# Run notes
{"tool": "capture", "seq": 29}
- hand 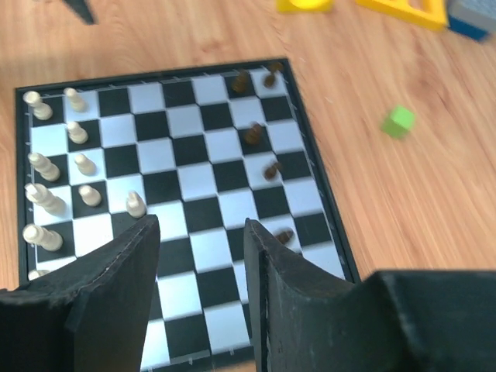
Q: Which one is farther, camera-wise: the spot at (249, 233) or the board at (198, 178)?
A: The board at (198, 178).
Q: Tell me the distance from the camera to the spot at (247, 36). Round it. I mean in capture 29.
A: About 0.44 m.
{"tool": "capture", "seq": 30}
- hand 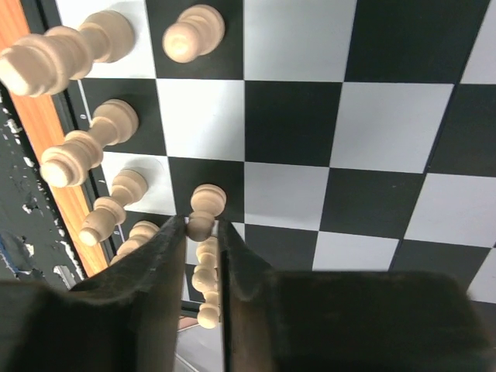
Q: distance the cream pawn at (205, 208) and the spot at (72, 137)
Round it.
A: About 0.06 m.
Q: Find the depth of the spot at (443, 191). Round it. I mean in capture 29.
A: About 0.42 m.
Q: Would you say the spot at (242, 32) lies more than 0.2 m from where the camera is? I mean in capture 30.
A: No.
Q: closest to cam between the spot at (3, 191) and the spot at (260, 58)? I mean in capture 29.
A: The spot at (3, 191).
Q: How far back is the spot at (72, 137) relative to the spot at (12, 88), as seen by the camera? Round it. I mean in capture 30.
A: About 0.03 m.
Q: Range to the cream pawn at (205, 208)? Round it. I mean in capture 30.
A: About 0.15 m.
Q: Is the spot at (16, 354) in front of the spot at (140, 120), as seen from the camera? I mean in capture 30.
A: Yes.
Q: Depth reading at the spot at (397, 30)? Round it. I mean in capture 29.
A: About 0.49 m.
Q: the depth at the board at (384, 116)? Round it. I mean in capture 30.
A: About 0.13 m.
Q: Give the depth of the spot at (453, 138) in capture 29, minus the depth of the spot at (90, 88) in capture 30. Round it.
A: 0.31 m.
